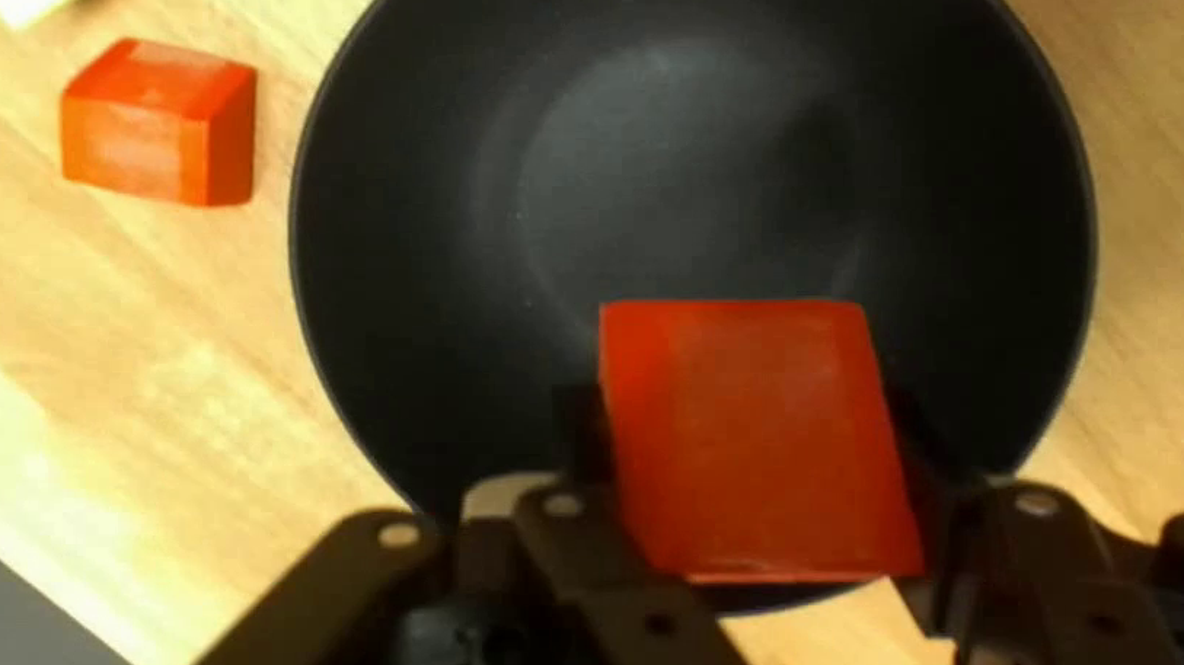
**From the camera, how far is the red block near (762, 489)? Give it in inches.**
5.6 inches

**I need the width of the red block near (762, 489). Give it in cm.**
3.8 centimeters

